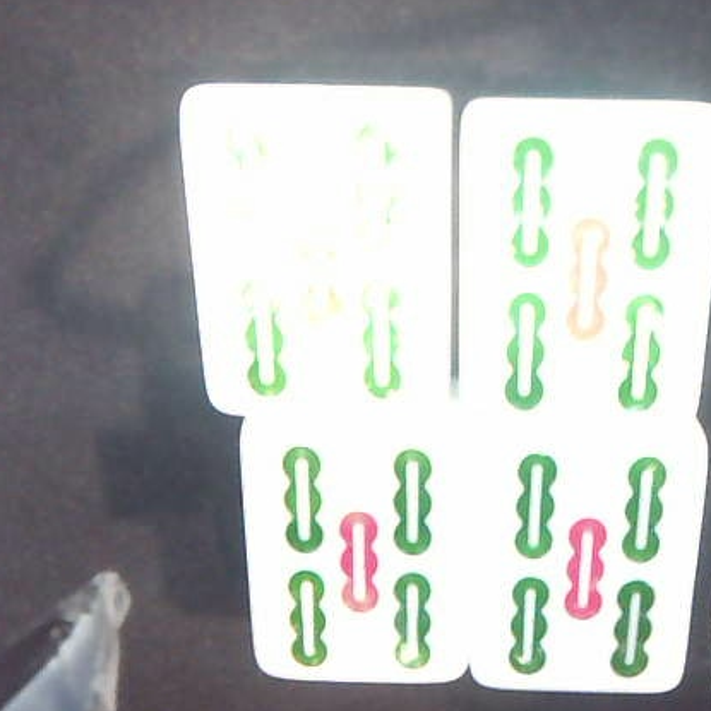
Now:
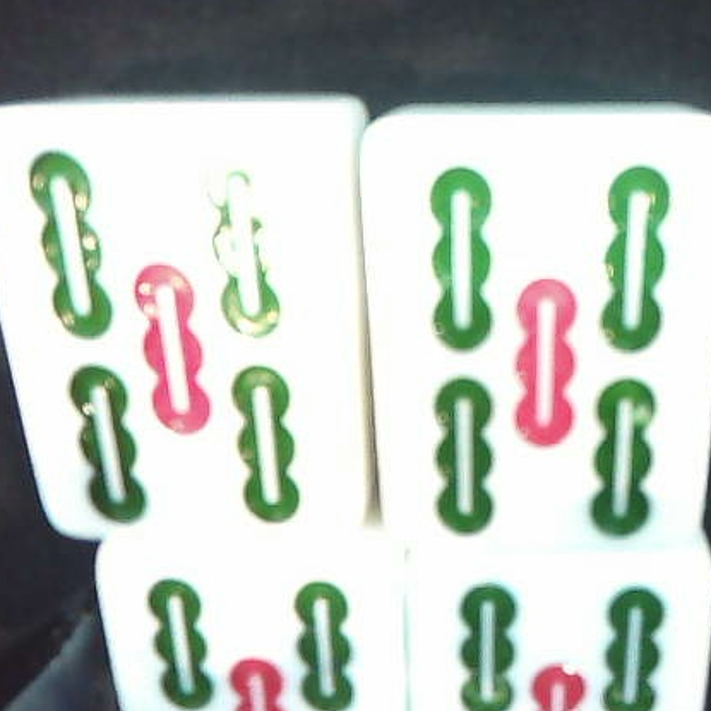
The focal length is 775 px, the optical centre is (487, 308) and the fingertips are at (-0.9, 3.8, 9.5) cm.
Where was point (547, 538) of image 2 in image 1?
[584, 414]
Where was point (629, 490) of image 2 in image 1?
[645, 378]
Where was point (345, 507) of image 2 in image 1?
[434, 389]
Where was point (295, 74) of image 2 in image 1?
[396, 74]
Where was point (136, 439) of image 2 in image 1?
[285, 333]
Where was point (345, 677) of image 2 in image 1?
[426, 526]
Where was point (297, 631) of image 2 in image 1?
[394, 488]
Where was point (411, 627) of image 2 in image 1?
[479, 484]
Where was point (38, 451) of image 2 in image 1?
[208, 344]
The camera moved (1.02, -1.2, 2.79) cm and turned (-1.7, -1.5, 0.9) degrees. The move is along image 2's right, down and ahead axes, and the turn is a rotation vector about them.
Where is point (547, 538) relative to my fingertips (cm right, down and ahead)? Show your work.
Match in image 1: (584, 414)
Lens distortion: small
Corrected for the turn = (584, 414) rotated by (1.7, 1.5, -0.9) degrees = (606, 389)
Disparity in y = 389 - 538 = -149 px
Pixels from centre = 389 - 308 = 81 px
Depth = (focal length × move down - pixels from centre × move ahead) / disparity = (775 × (-1.2) - 81 × 2.79) / (-149) = (-930 - 225.99) / (-149) = -1155.99 / (-149) = 7.8 cm
Right of the camera = (x - centre x) × depth / focal length = (547 - 487) × 7.8 / 775 = 0.6 cm
Down from the camera = (y - centre y) × depth / focal length = (538 - 308) × 7.8 / 775 = 2.3 cm
From the fingertips = (right, down, depth) - fingertips = (0.6, 2.3, 7.8) - (-0.9, 3.8, 9.5) = (1.5, -1.5, -1.7) cm
Would closing now pinch that exact spot? no
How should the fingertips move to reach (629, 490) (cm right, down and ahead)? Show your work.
Match in image 1: (645, 378)
Lens distortion: small
Corrected for the turn = (645, 378) rotated by (1.7, 1.5, -0.9) degrees = (667, 353)
Disparity in y = 353 - 490 = -137 px
Pixels from centre = 353 - 308 = 45 px
Depth = (focal length × move down - pixels from centre × move ahead) / disparity = (775 × (-1.2) - 45 × 2.79) / (-137) = (-930 - 125.55) / (-137) = -1055.55 / (-137) = 7.7 cm
Right of the camera = (x - centre x) × depth / focal length = (629 - 487) × 7.7 / 775 = 1.4 cm
Down from the camera = (y - centre y) × depth / focal length = (490 - 308) × 7.7 / 775 = 1.8 cm
From the fingertips = (right, down, depth) - fingertips = (1.4, 1.8, 7.7) - (-0.9, 3.8, 9.5) = (2.3, -2.0, -1.8) cm
Would closing now pinch that exact spot? no
